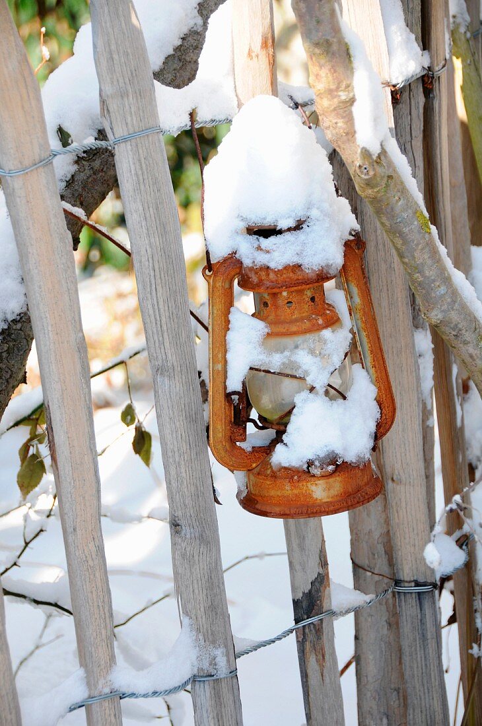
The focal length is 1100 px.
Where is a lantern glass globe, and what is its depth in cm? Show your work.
Position in the image: (286, 387)
Opposite edges: (251, 401), (341, 324)
Apparent size = √((341 − 251)² + (401 − 324)²) = 118 px
Real size ≈ 9.2 cm
Depth = focal length × real size / apparent size = 1100 × 9.2 / 118 = 85.8 cm
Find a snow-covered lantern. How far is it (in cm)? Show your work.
Position in the image: (291, 325)
Opposite edges: (262, 96), (311, 514)
Apparent size = √((311 − 262)² + (514 − 96)²) = 421 px
Real size ≈ 31.7 cm
Depth = focal length × real size / apparent size = 1100 × 31.7 / 421 = 82.8 cm
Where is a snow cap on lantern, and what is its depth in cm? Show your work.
Position in the image: (275, 193)
Opposite edges: (241, 109), (306, 268)
Apparent size = √((306 − 241)² + (268 − 109)²) = 172 px
Real size ≈ 12.7 cm
Depth = focal length × real size / apparent size = 1100 × 12.7 / 172 = 81.2 cm
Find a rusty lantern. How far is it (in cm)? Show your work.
Position in the image: (277, 391)
Opposite edges: (267, 230), (294, 517)
Apparent size = √((294 − 267)² + (517 − 230)²) = 288 px
Real size ≈ 21.9 cm
Depth = focal length × real size / apparent size = 1100 × 21.9 / 288 = 83.6 cm
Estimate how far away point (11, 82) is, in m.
0.818
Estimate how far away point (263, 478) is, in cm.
83.8
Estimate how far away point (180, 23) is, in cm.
110.7
